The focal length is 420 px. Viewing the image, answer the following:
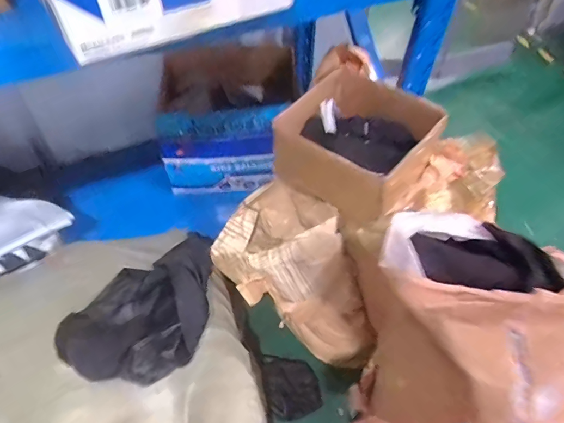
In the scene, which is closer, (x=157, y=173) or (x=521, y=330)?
(x=521, y=330)

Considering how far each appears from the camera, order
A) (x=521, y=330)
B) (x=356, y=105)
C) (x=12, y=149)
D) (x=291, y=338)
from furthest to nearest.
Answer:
(x=12, y=149)
(x=291, y=338)
(x=356, y=105)
(x=521, y=330)

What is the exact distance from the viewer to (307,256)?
864 millimetres

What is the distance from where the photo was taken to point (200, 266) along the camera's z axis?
96.6 cm

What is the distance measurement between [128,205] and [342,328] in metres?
0.89

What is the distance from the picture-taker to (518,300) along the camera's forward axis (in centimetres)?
57.0

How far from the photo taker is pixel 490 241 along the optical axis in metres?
0.78

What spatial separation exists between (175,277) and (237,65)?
86.7cm

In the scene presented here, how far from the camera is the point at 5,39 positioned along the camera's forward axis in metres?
0.63

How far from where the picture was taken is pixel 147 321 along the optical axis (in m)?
0.82

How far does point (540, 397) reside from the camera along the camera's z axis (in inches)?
21.81

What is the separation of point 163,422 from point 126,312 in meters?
0.22

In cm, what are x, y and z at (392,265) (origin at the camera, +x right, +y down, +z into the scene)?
(18.8, 9.2, 70.3)

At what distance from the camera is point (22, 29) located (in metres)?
0.64

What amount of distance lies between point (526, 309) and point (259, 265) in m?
0.50

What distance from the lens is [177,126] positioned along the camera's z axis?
119.6cm

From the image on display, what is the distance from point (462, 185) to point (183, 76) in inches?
38.53

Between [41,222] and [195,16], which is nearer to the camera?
[195,16]

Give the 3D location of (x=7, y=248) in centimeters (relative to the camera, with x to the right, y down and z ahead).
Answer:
(-69.3, 9.5, 105.6)

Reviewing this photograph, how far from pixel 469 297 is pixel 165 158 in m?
0.98

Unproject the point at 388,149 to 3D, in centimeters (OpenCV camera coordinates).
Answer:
(26.4, -15.3, 103.0)

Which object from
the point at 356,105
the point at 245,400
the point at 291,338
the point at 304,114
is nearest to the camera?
the point at 245,400
